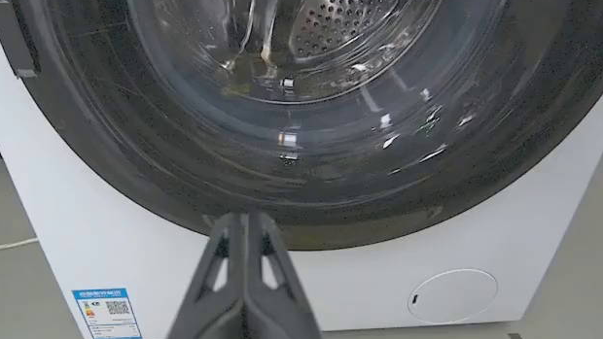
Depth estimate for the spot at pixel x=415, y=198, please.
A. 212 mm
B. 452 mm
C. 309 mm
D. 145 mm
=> B.
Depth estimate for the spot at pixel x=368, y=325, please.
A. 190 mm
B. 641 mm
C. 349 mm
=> B.
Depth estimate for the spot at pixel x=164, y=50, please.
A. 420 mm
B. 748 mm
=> A.
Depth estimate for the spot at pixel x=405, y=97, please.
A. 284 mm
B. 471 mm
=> B.
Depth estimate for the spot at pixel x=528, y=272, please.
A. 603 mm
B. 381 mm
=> A.
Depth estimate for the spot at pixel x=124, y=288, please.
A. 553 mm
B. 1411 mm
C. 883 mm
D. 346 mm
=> A.
